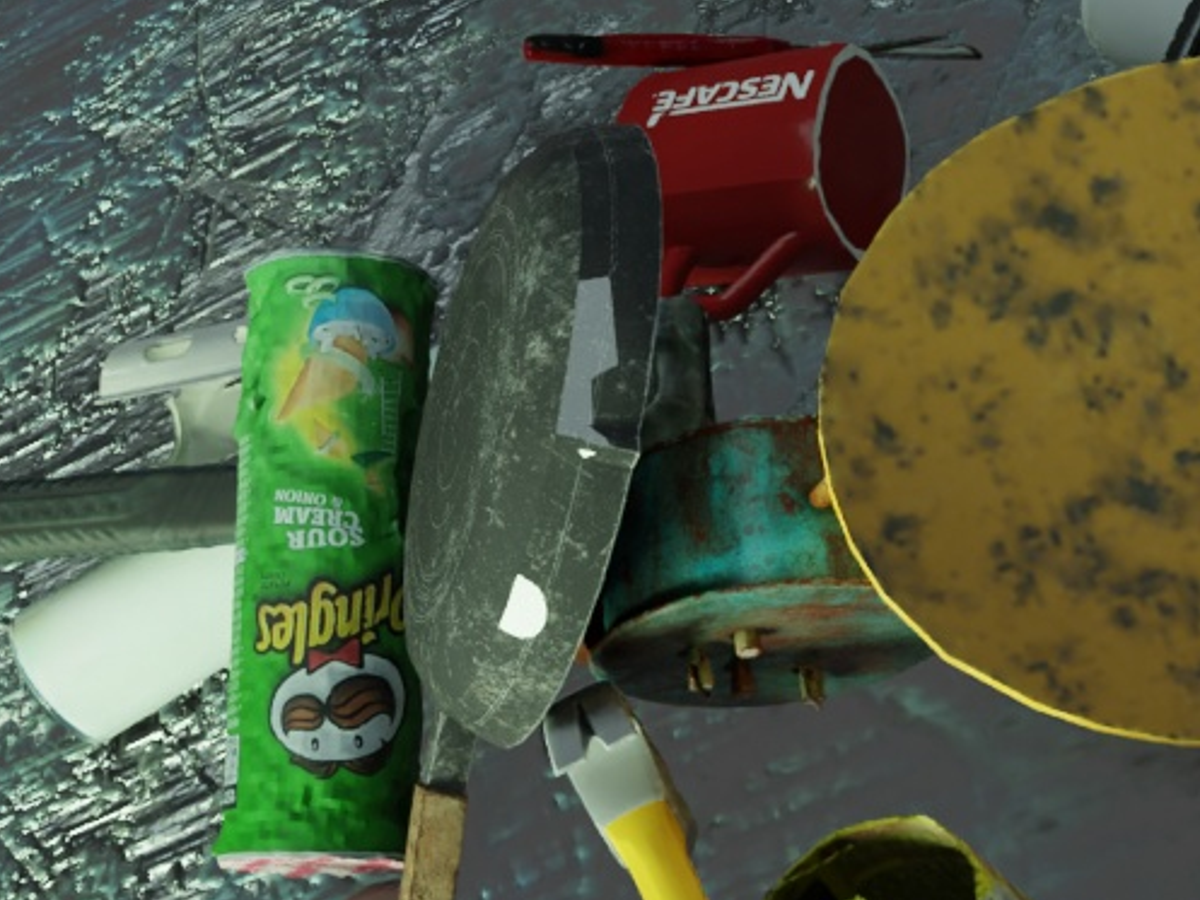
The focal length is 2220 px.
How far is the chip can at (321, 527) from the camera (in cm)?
79.8
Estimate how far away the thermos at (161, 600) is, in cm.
91.3
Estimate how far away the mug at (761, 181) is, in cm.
89.9
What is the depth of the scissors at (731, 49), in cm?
95.9
